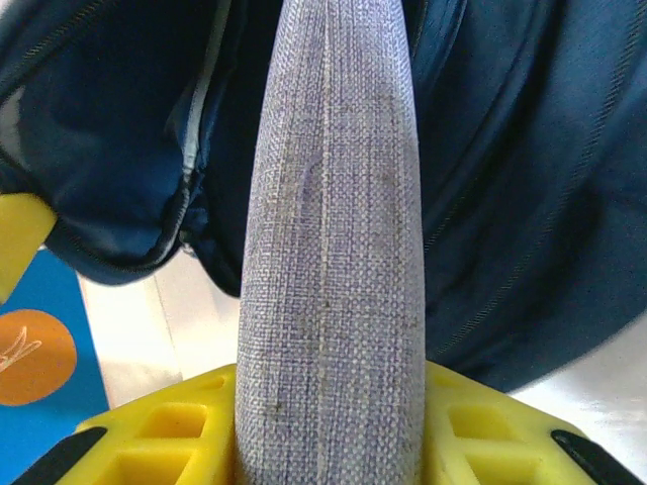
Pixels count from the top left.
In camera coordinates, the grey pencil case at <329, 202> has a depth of 7 centimeters.
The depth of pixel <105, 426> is 6 centimeters.
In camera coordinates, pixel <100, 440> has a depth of 6 centimeters.
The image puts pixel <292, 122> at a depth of 7 centimeters.
